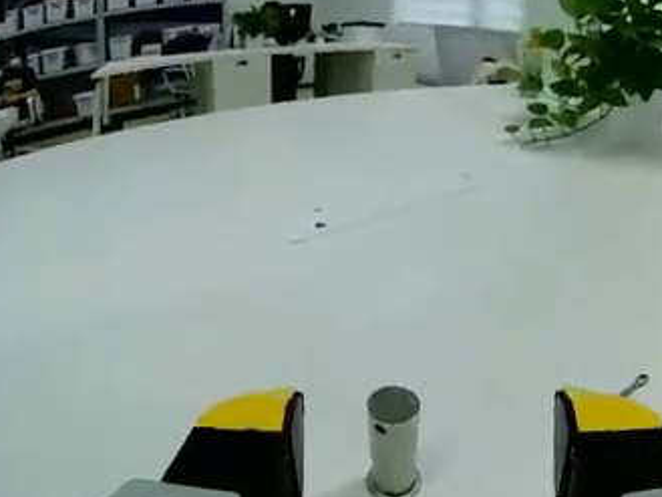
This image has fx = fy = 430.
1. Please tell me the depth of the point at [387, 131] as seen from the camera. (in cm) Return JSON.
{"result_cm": 71.1}
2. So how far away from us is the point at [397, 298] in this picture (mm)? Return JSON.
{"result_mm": 309}
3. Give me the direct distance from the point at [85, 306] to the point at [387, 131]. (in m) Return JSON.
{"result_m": 0.563}
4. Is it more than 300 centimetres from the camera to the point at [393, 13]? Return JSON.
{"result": true}
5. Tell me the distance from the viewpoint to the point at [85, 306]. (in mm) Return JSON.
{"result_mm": 305}
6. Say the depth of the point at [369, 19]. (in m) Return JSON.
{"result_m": 4.046}
